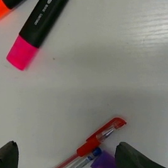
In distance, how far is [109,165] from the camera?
0.26m

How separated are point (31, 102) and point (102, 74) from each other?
93 millimetres

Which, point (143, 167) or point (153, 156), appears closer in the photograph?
point (143, 167)

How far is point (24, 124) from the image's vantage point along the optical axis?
0.30m

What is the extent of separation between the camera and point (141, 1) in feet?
0.78

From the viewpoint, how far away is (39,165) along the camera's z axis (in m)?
0.30

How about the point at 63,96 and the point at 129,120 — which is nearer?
the point at 129,120

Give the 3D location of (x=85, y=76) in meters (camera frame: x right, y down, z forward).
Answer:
(0.002, -0.008, 0.265)

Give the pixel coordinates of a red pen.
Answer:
[81,151]

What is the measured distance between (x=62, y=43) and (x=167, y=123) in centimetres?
13.5

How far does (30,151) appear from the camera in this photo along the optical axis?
30.1cm

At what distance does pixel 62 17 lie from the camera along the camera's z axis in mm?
265

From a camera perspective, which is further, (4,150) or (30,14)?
(30,14)

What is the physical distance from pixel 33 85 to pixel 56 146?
7.6cm

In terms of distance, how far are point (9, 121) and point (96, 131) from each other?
0.373ft

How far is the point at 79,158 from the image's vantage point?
27.6 centimetres

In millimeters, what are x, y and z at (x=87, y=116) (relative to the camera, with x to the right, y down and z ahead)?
(4, 35, 270)

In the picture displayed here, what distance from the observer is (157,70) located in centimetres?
24.1

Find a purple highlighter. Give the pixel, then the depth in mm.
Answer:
(105,167), 257 mm
